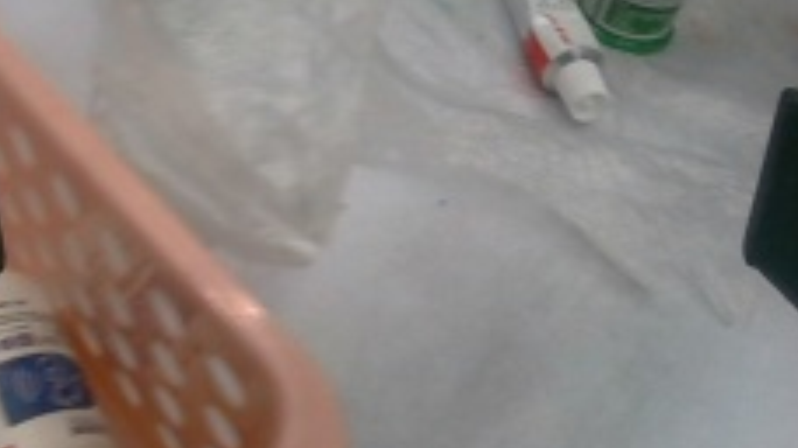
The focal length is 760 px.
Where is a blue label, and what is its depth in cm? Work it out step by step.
Location: (40, 379)
Opposite edges: (33, 354), (47, 412)
Size in the image = sqrt((47 - 33)**2 + (412 - 354)**2) = 60 px
True size ~ 1.2 cm
Distance = focal length * true size / size in the image = 760 * 1.2 / 60 = 15.2 cm
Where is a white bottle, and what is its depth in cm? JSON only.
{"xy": [12, 414], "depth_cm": 14.2}
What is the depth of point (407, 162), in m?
0.239
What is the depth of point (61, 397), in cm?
14.7
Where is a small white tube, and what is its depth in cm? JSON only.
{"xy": [561, 47], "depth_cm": 25.7}
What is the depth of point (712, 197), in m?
0.241
